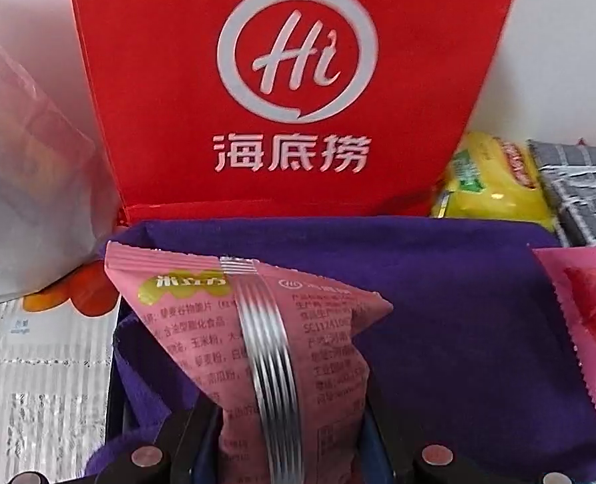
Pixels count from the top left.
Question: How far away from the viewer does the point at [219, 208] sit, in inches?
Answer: 11 inches.

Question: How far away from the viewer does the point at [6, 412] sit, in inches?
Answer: 8 inches.

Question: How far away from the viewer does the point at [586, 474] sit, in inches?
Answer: 7 inches.

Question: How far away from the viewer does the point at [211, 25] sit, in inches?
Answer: 7 inches.

